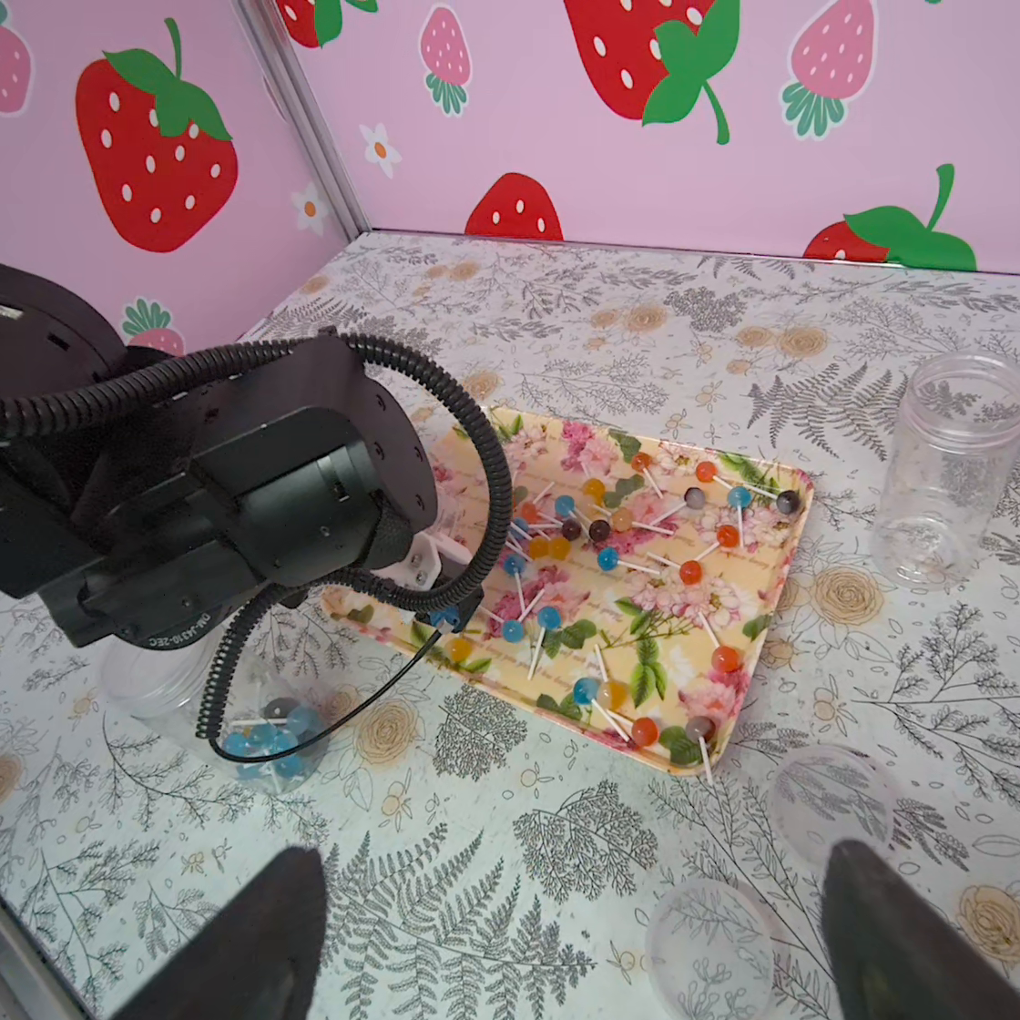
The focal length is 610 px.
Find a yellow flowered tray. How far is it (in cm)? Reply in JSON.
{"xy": [637, 620], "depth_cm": 38.2}
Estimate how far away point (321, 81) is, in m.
0.78
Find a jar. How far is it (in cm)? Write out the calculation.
Location: (964, 419)
Edge pixels: (896, 581), (989, 356)
Span in the image = √((989 - 896)² + (581 - 356)²) = 243 px
Real span ≈ 12.4 cm
Depth = focal length · real span / span in the image = 610 · 12.4 / 243 = 31.1 cm
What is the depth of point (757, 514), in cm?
41.2
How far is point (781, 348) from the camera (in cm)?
51.8
